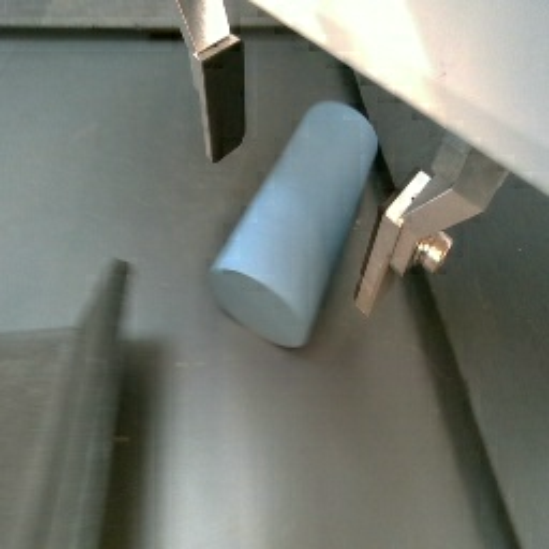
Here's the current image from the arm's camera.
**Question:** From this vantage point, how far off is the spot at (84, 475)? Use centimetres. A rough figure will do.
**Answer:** 8 centimetres.

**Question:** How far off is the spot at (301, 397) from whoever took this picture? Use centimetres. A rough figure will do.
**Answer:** 13 centimetres.

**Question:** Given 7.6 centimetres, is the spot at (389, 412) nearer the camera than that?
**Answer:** No.

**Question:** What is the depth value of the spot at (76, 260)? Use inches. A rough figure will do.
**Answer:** 6 inches.

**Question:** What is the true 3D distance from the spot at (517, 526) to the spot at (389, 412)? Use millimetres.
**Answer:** 44 millimetres.

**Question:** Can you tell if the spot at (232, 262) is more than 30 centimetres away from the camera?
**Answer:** No.

